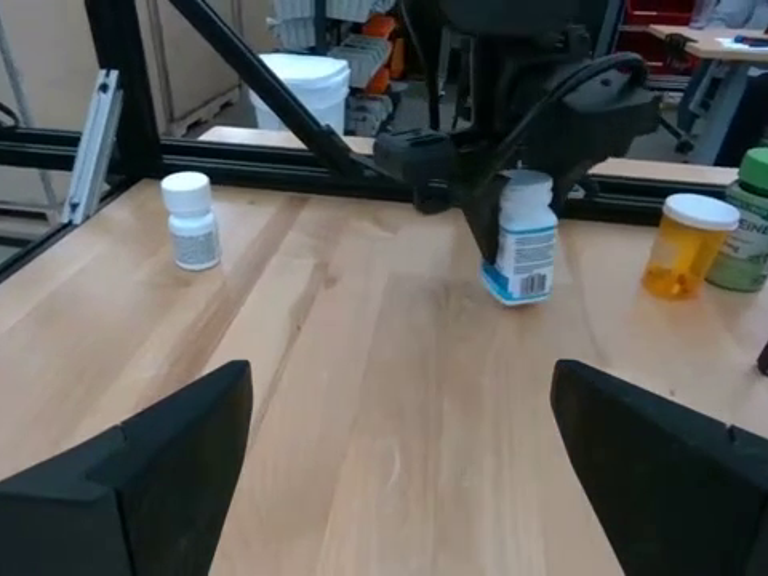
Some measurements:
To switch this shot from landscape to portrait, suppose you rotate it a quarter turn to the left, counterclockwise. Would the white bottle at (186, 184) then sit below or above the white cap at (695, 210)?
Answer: below
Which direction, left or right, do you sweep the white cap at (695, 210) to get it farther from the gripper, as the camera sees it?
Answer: right
